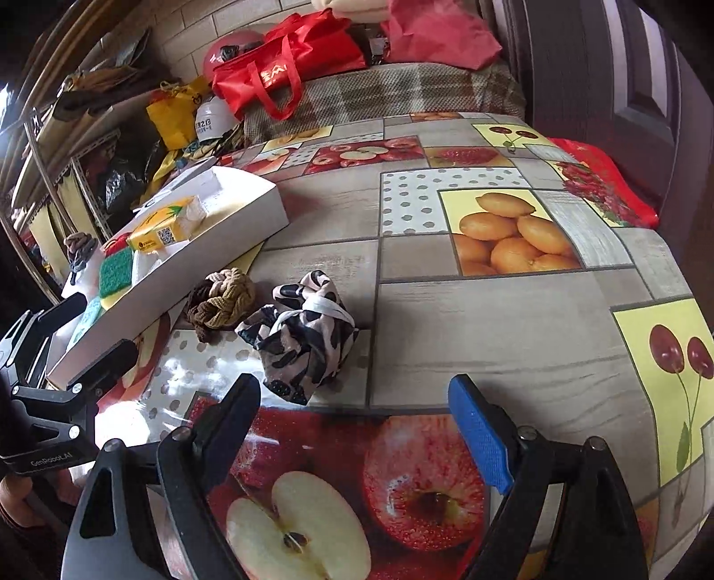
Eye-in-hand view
Q1. How far off is pixel column 238, row 312 from whoever took this picture? Write numbers in words.
A1. one hundred sixty-four millimetres

Q2. Please tell me whether pixel column 342, row 75 or pixel column 354, row 228 is farther from the camera.
A2. pixel column 342, row 75

Q3. Where along the depth axis is pixel column 500, row 320, counting from the camera? Write numbers in words.
A3. one hundred thirty-eight millimetres

Q4. Is pixel column 359, row 366 more remote from the camera than pixel column 461, row 258? True or false?
A4. false

Q5. what depth is pixel column 271, row 289 at
Write numbers in words.
A5. one hundred ninety-two millimetres

